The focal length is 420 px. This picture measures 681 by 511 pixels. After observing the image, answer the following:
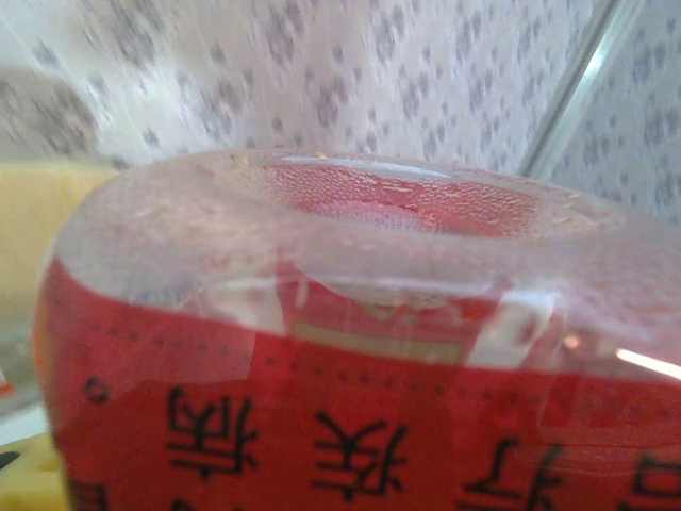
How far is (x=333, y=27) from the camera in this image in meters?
0.371

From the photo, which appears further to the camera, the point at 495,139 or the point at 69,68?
the point at 495,139

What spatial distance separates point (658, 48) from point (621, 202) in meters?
0.210

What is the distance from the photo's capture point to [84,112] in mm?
304

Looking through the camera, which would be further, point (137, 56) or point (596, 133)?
point (596, 133)

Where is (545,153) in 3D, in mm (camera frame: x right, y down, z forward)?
(331, -169, 688)

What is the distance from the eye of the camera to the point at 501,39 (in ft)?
1.644

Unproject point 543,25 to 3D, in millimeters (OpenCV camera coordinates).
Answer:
(251, -294, 525)

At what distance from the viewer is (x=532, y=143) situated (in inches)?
27.10

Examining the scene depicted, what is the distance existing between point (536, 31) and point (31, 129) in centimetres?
55.7

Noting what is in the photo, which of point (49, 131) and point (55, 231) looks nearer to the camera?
point (55, 231)

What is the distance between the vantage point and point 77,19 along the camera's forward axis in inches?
10.60

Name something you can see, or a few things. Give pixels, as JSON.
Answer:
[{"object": "red-labelled bottle", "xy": [319, 426]}]

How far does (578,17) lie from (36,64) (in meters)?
0.619

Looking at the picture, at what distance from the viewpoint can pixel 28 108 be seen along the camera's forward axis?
0.929 ft

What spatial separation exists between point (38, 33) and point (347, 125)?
0.891 ft

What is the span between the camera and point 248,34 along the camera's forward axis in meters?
0.335

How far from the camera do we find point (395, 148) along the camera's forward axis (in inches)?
20.27
